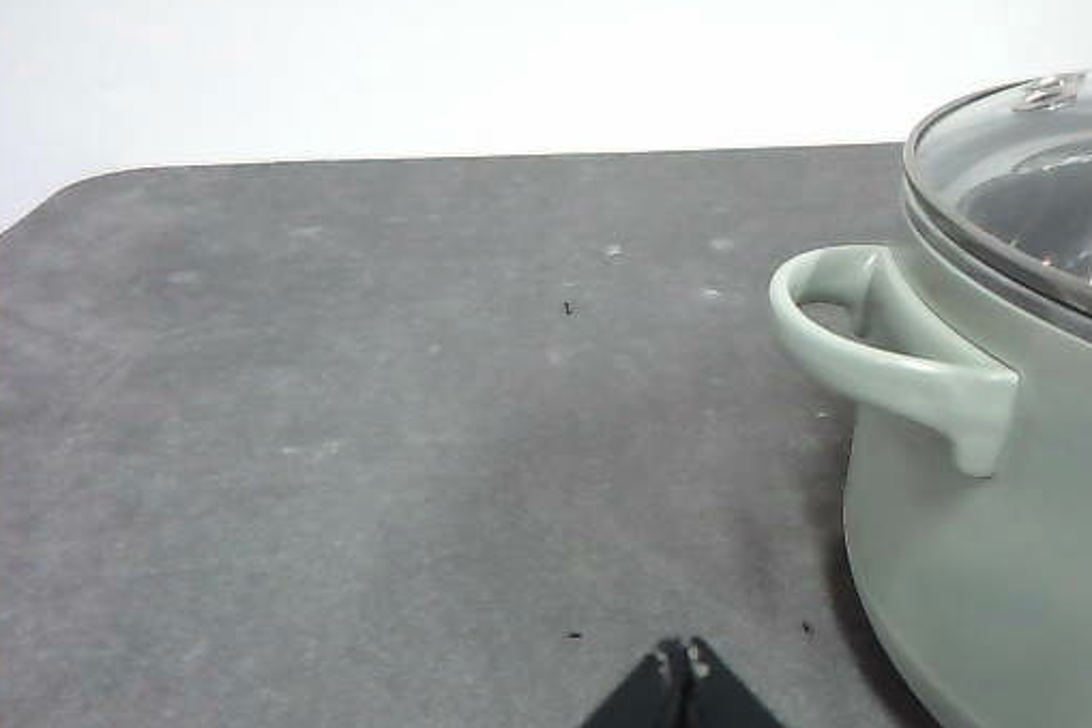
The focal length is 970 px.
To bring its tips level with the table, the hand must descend 121 mm.
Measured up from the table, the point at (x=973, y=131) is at 140 mm.
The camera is 218 mm above the table.
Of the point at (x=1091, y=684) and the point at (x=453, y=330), the point at (x=1091, y=684) is higher.
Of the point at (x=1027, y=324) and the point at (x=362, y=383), the point at (x=362, y=383) is lower.
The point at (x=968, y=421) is 113 mm above the table.
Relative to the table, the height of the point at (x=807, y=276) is 122 mm.
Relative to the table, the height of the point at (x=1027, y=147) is 132 mm.
